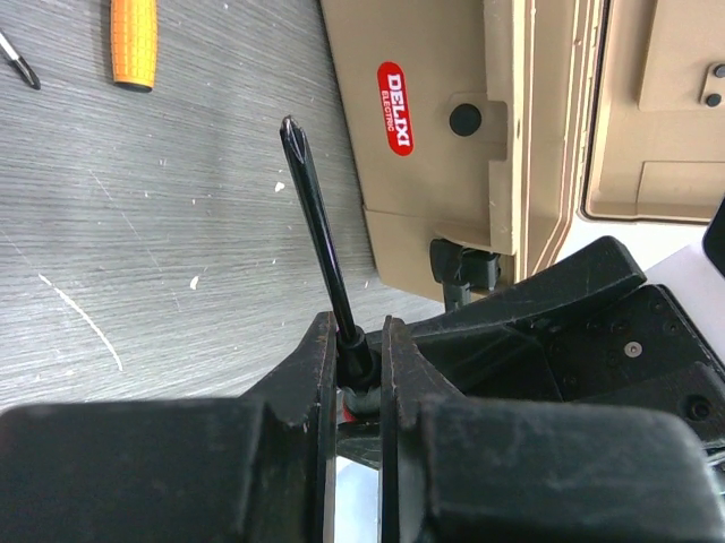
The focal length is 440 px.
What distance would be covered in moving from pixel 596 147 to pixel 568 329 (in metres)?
0.428

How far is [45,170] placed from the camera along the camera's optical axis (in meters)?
0.223

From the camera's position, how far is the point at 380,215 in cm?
44.9

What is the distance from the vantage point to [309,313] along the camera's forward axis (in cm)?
43.2

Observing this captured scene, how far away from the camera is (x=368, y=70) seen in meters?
0.358

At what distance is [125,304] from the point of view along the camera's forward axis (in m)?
0.272

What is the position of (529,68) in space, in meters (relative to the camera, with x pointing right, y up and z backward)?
(0.108, 0.132, -0.284)

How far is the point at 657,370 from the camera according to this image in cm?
15.2

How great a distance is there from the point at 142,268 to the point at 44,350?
0.068 meters

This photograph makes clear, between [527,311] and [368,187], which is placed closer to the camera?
[527,311]

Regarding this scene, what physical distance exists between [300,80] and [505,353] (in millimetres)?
281

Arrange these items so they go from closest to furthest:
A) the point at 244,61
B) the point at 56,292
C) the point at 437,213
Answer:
the point at 56,292 → the point at 244,61 → the point at 437,213

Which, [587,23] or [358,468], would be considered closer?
[587,23]

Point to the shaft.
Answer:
[317,226]

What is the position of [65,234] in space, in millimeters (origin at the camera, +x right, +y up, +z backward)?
(-160, 21, -236)

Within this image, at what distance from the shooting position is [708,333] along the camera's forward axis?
0.151 meters

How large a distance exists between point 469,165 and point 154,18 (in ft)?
0.775

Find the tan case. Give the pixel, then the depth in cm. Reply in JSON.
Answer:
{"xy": [453, 170], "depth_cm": 36.7}

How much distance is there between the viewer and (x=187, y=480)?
3.1 cm
